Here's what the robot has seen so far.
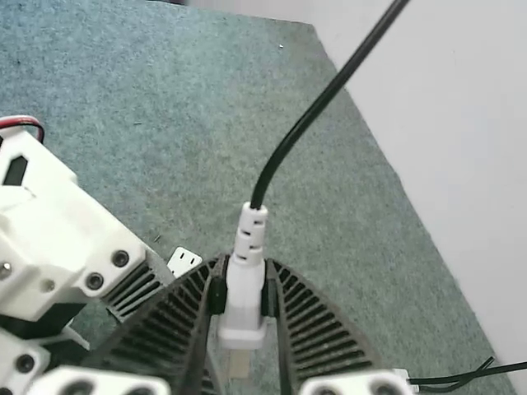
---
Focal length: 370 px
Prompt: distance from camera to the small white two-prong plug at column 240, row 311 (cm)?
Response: 12

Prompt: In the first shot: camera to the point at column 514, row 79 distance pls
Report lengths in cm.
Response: 46

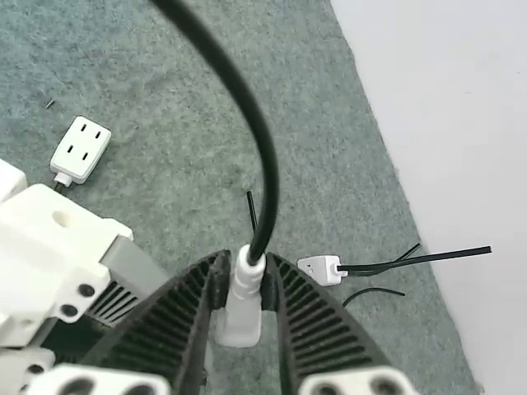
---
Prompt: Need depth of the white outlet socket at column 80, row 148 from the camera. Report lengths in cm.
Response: 30

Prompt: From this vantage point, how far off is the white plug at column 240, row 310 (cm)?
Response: 13

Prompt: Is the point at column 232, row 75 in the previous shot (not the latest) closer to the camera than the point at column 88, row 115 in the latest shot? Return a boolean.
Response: False

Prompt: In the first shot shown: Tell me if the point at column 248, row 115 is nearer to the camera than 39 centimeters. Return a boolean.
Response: False

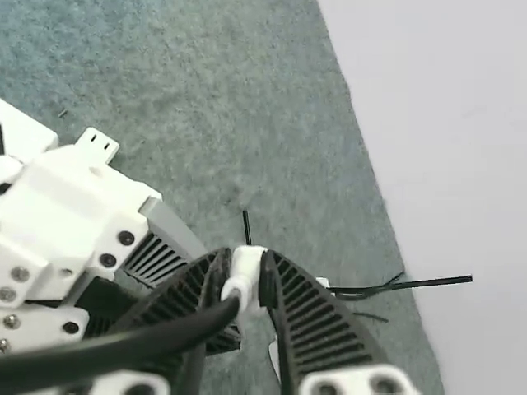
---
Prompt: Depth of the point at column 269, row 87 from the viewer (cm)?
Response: 48

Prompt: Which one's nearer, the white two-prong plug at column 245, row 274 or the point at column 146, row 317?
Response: point at column 146, row 317

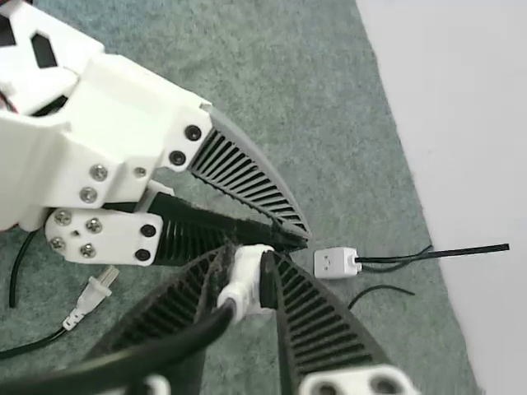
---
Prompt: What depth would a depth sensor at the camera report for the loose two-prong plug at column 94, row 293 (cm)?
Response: 29

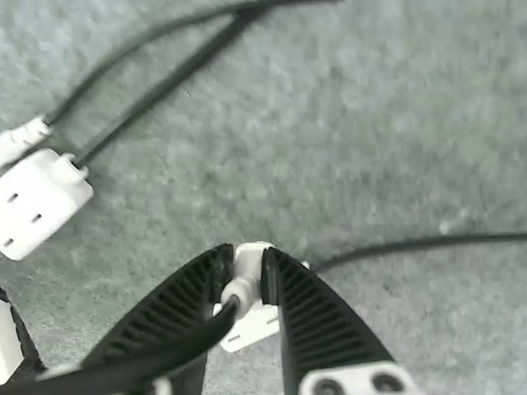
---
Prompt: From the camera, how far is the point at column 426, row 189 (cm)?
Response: 16

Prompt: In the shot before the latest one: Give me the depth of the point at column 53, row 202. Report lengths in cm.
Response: 12

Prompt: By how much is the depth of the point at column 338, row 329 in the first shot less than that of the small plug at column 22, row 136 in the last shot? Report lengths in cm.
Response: 6

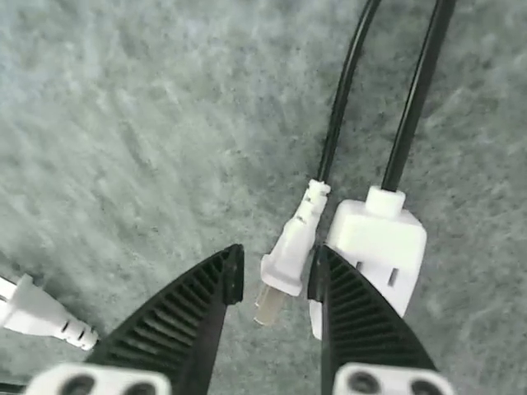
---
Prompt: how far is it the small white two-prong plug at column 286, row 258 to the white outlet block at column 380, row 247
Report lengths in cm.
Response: 3

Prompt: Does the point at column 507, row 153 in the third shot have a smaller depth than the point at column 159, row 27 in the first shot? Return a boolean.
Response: True

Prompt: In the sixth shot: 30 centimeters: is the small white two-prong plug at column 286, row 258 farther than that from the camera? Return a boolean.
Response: False

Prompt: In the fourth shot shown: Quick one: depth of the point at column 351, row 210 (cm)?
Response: 46

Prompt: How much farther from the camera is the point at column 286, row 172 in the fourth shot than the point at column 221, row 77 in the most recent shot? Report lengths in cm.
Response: 30

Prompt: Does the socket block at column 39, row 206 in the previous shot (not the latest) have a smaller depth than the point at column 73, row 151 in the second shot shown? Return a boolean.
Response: True

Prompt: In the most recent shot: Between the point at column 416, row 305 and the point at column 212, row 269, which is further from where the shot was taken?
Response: point at column 416, row 305

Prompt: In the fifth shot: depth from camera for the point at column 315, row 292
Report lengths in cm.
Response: 10

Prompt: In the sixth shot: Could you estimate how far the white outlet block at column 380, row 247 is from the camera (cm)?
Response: 12

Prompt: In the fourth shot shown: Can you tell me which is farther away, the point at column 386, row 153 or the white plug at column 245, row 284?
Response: point at column 386, row 153

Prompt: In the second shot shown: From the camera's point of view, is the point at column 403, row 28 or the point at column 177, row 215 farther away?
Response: point at column 403, row 28

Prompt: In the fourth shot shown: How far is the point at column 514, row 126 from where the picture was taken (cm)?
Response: 43

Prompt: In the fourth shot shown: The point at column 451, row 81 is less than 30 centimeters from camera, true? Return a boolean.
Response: False

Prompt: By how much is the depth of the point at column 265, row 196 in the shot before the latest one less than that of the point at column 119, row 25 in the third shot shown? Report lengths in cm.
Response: 22

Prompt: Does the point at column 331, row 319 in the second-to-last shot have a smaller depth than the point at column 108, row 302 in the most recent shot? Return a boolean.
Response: True

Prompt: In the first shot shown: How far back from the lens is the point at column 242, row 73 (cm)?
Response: 60

